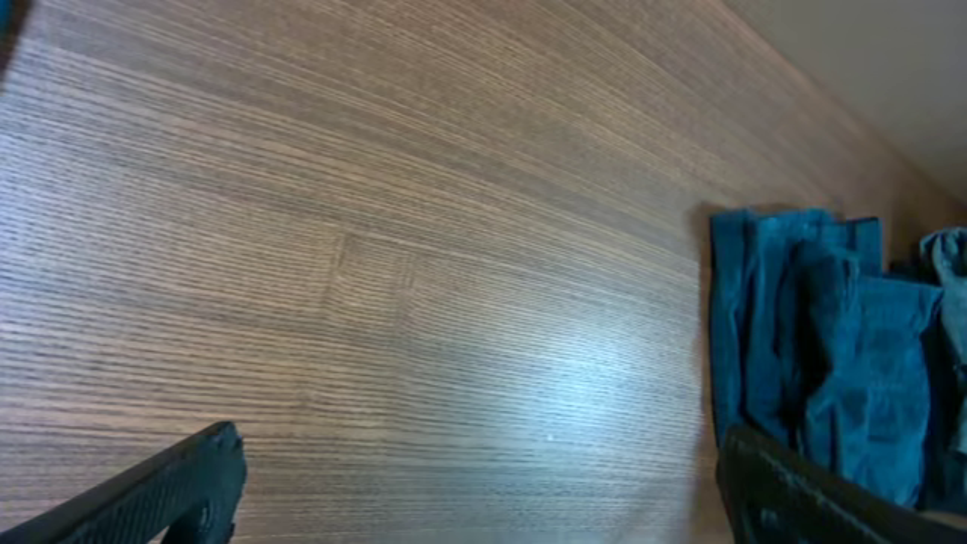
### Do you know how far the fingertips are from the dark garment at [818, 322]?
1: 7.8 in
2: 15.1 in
2

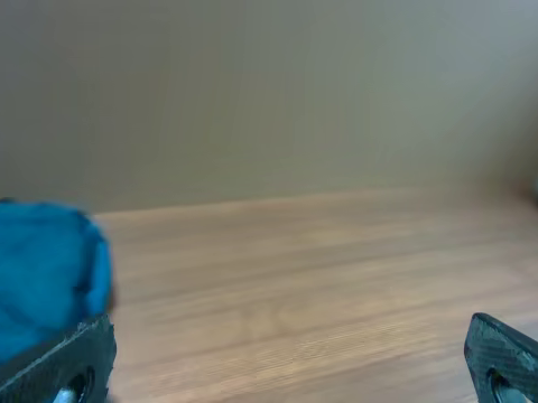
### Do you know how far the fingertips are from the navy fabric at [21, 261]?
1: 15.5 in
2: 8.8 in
1

